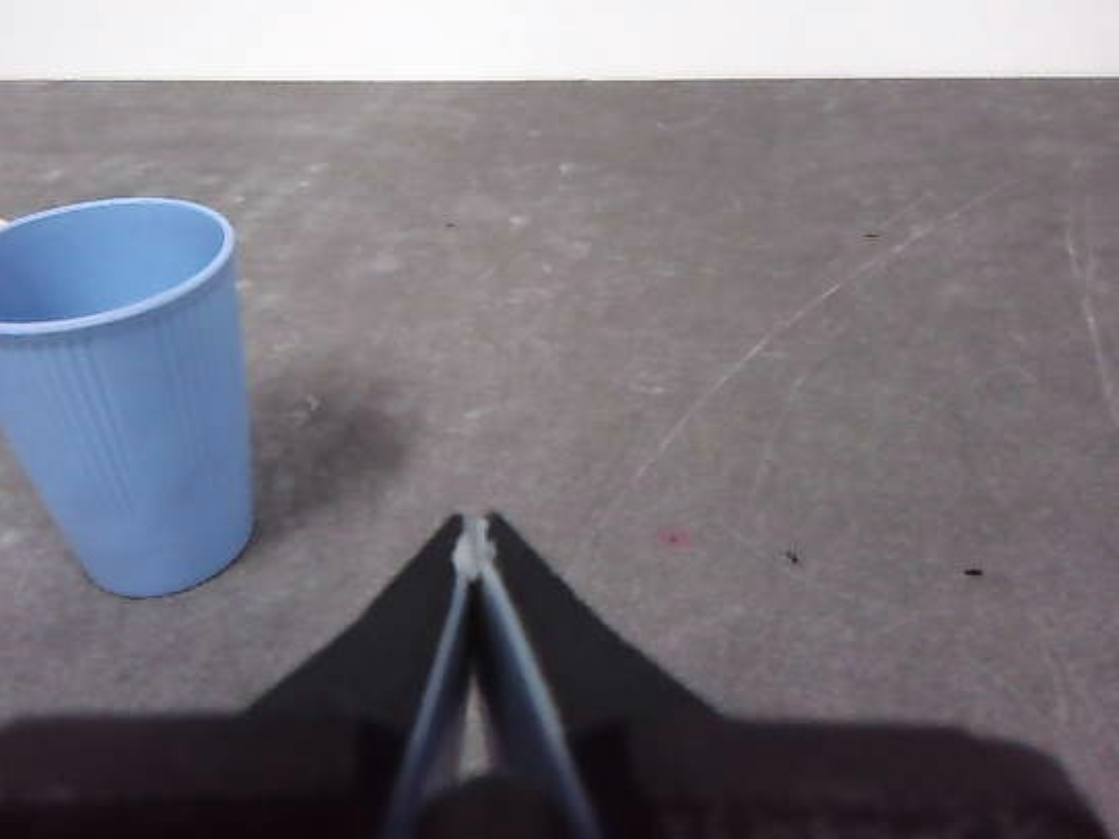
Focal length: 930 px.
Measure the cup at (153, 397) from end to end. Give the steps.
True size ≈ 12.4 cm
Edges: (49, 210), (240, 552)
Apparent size = √((240 − 49)² + (552 − 210)²) = 392 px
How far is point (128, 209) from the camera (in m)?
0.297
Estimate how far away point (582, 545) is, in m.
0.302
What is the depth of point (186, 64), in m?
0.782
